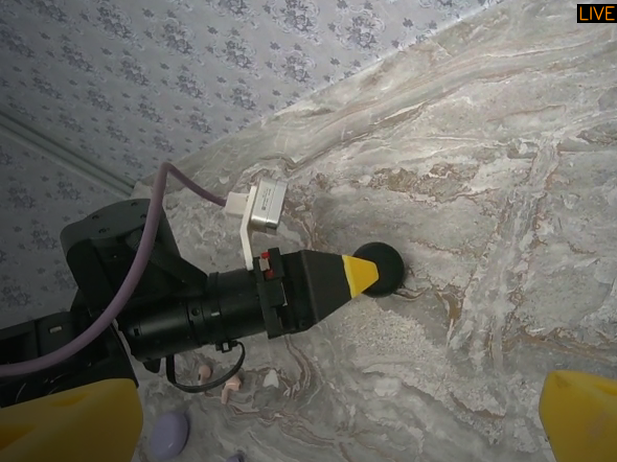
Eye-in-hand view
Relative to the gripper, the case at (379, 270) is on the right.
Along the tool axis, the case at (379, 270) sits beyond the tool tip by 9.6 inches.
